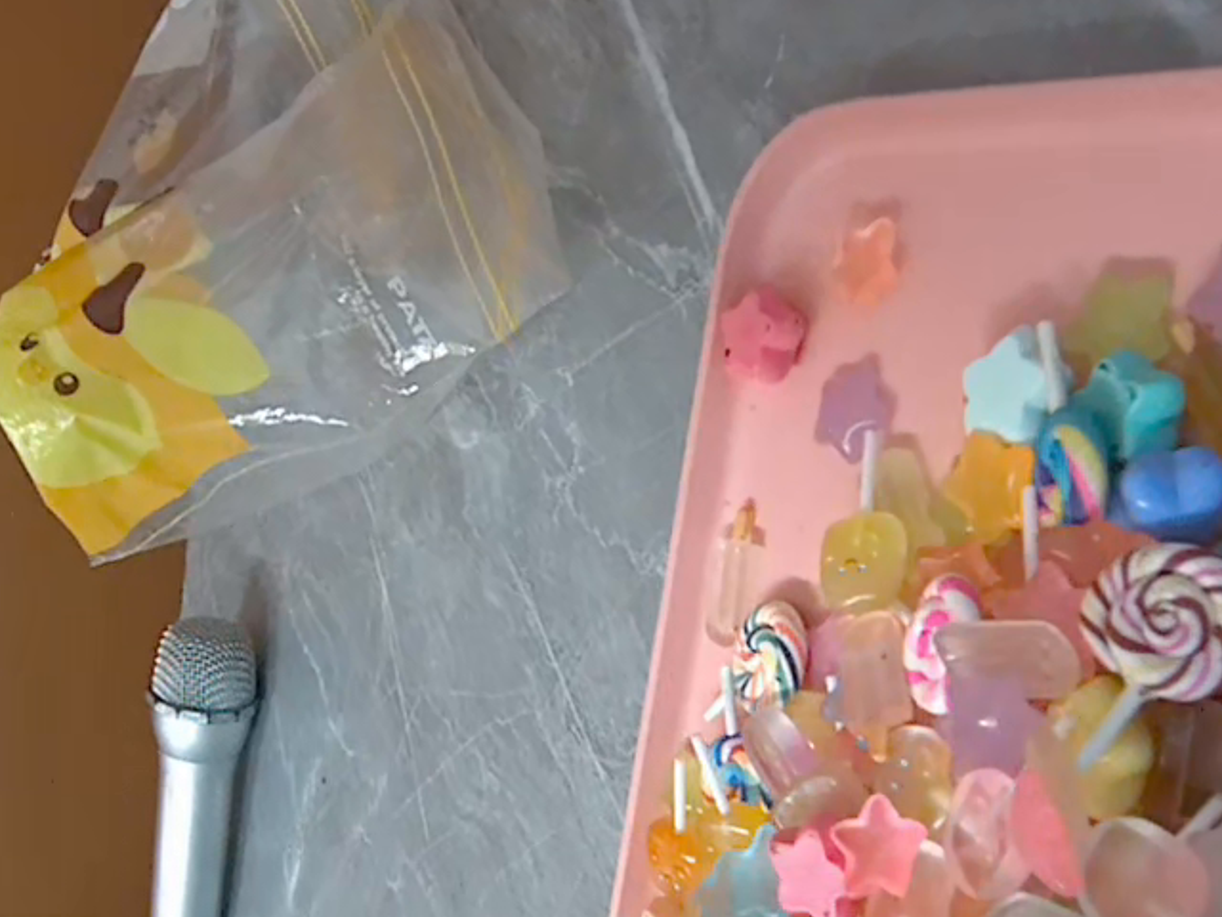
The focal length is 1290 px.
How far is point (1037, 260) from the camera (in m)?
0.275
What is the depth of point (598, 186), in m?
0.405
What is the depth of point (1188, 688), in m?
0.219
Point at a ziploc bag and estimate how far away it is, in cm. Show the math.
Location: (298, 247)
Edges: (6, 428), (458, 28)
Size in pixels = √((458 - 6)² + (428 - 28)²) = 604 px
Physical size ≈ 18.9 cm
Distance from the camera = focal length × physical size / size in pixels = 1290 × 18.9 / 604 = 40.4 cm
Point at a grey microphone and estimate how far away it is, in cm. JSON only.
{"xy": [210, 684], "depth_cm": 57.0}
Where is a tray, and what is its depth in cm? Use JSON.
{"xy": [1075, 151], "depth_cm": 26.8}
